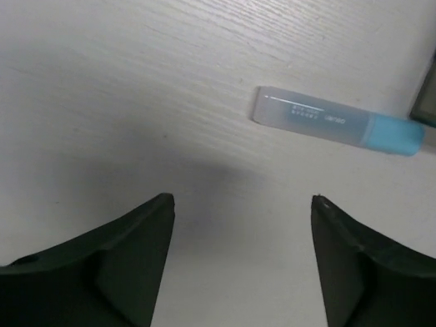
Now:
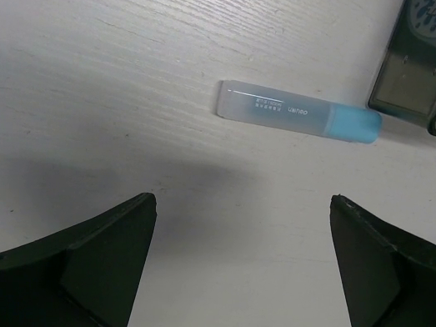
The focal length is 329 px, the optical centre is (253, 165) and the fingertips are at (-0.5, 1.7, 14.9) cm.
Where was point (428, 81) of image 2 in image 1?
out of view
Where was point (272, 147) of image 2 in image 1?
[307, 155]
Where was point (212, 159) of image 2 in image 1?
[246, 164]
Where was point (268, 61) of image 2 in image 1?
[306, 68]
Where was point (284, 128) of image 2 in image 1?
[320, 137]
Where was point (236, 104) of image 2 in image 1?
[272, 110]
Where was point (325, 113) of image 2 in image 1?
[363, 122]
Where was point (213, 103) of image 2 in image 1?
[250, 108]
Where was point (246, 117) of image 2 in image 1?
[281, 123]
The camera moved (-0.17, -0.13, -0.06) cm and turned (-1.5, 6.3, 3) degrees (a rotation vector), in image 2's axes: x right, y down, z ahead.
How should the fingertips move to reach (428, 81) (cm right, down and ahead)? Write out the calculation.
Same point in image 1: out of view, so can't triangulate
Depth by eye ≈ 19.4 cm
Right of the camera ≈ 10.5 cm
Down from the camera ≈ -5.0 cm
Offset = (right, down, depth) - fingertips = (10.5, -5.0, 19.4) - (-0.5, 1.7, 14.9) = (11.0, -6.7, 4.5) cm
Between the fingers? no
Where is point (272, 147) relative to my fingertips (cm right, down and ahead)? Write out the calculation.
Same point in image 1: (307, 155)
Lens distortion: small
Without the rotation = (307, 155) rotated by (1.5, -6.3, -3) degrees = (270, 145)
Disparity in x = 270 - 272 = -2 px, too small to triangulate
Depth by eye ≈ 22.9 cm
Right of the camera = (x - centre x) · depth / focal length = (272 - 253) · 22.9 / 329 = 1.3 cm
Down from the camera = (y - centre y) · depth / focal length = (147 - 165) · 22.9 / 329 = -1.3 cm
Offset = (right, down, depth) - fingertips = (1.3, -1.3, 22.9) - (-0.5, 1.7, 14.9) = (1.8, -3.0, 8.0) cm
Between the fingers? no
